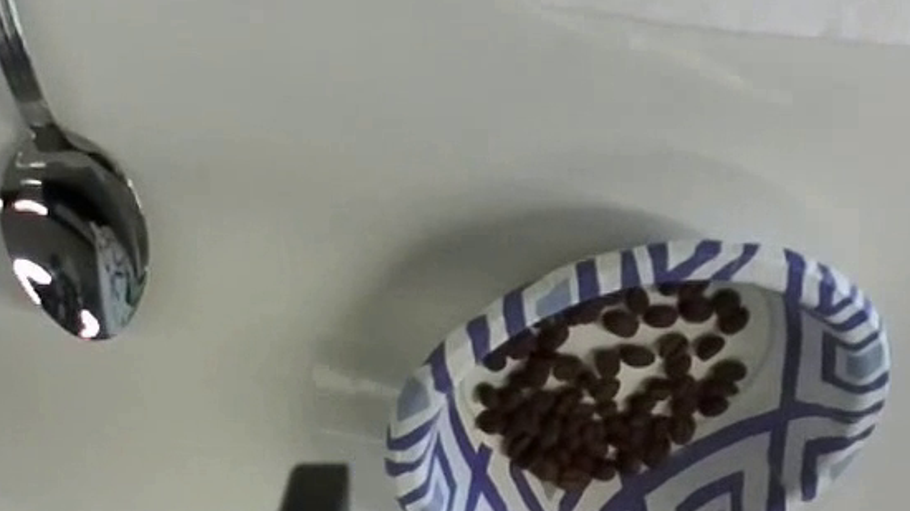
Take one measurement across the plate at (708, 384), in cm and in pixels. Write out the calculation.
Real size ~ 14.4 cm
Edge pixels: (398, 493), (881, 325)
Size in pixels = sqrt((881 - 398)**2 + (493 - 325)**2) = 511 px
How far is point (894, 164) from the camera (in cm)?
33.9
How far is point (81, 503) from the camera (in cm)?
40.5
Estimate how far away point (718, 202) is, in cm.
34.0
